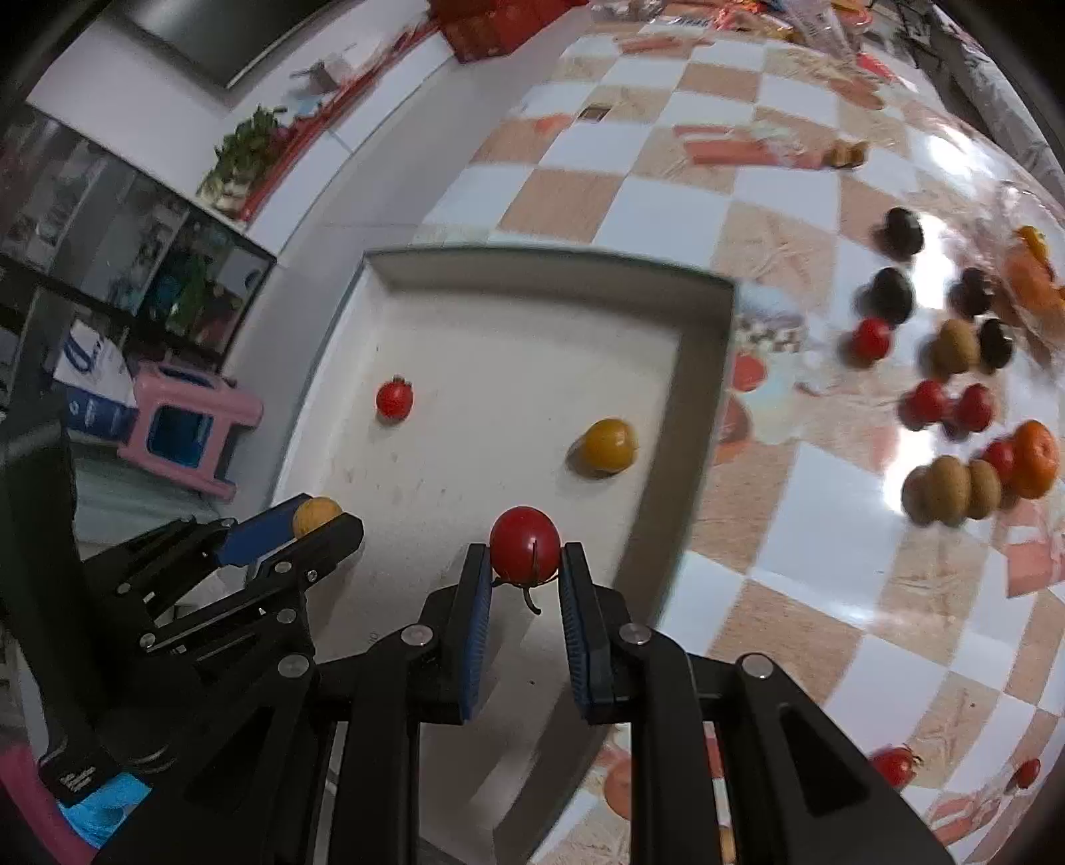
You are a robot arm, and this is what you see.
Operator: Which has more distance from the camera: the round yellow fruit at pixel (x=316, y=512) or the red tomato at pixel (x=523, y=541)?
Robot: The round yellow fruit.
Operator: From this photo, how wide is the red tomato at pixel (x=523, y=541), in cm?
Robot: About 2.1 cm.
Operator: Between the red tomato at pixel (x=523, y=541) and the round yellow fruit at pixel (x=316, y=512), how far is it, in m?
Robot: About 0.104 m.
